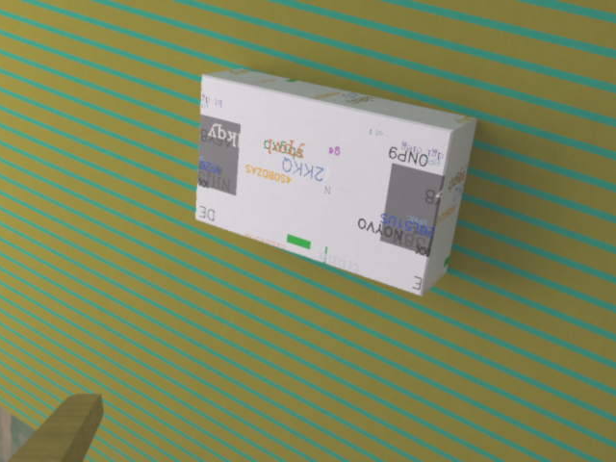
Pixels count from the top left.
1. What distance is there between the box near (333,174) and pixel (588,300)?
115 mm.
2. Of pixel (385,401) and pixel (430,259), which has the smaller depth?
Pixel (430,259).
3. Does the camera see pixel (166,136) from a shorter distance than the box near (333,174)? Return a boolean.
False
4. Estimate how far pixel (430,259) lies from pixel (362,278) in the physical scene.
59 mm.
